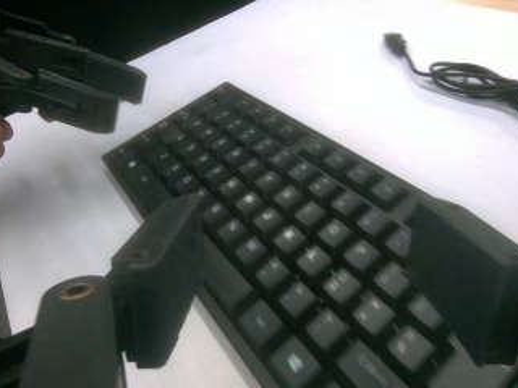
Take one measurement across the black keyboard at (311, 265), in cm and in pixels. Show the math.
Actual span ≈ 12.7 cm
Edge pixels: (221, 329), (418, 191)
Span in pixels = √((418 − 221)² + (329 − 191)²) = 241 px
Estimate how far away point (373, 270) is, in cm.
16.6
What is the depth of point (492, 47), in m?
0.32
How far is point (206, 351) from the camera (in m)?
0.18
